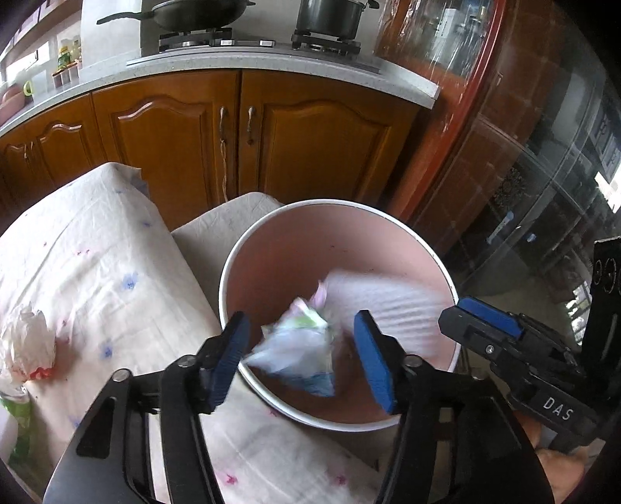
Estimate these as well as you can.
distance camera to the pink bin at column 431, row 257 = 209mm
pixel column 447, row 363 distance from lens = 147mm
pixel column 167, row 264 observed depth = 192mm
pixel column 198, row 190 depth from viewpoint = 689mm
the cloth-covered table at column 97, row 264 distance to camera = 163mm
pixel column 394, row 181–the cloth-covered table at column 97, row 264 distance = 783mm
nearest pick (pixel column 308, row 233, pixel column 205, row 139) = pixel column 308, row 233
